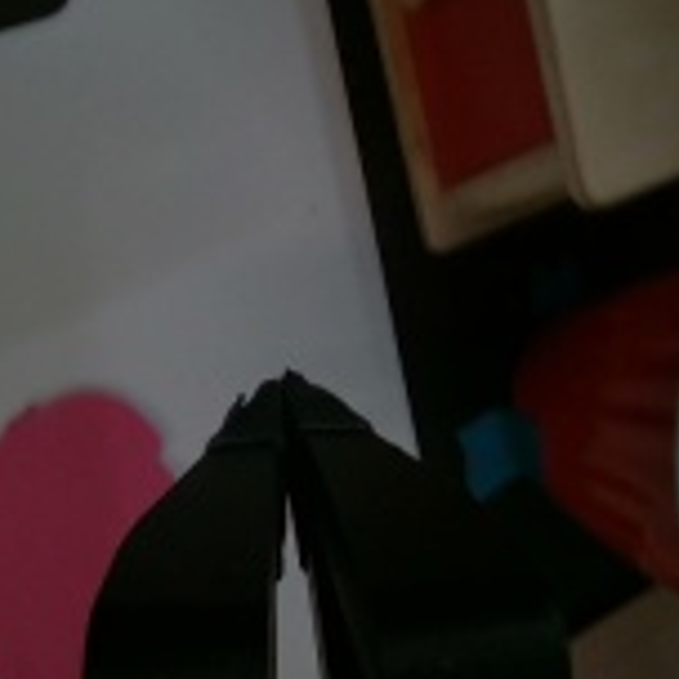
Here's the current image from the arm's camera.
Along the viewing direction, how far away is the flat pink dough disc at (51,551) (cm)? Answer in a sentence. The depth of the flat pink dough disc at (51,551) is 25.9 cm.
Is the surface at (109,538) or the surface at (328,627) the nearer one? Answer in a sentence. When the surface at (109,538) and the surface at (328,627) are compared by distance to the camera, the closer is the surface at (328,627).
How far off is the surface at (198,431) from the surface at (109,538) (cm)? Answer in a sentence. Between the surface at (109,538) and the surface at (198,431), the distance is 4.7 cm.
Camera distance of the surface at (515,55) (cm)? Answer in a sentence. The surface at (515,55) lies at roughly 23.7 cm from the camera.
What's the 3D distance the flat pink dough disc at (51,551) to the surface at (2,649) (cm)? Answer in a sentence. A straight line from the flat pink dough disc at (51,551) to the surface at (2,649) would be 3.3 cm long.
What's the camera's distance to the surface at (2,649) (cm)? Tell me briefly. The depth of the surface at (2,649) is 25.2 cm.
Depth to the surface at (198,431), please. Use cm. Answer in a sentence. Looking through the camera, the surface at (198,431) is about 27.9 cm away.
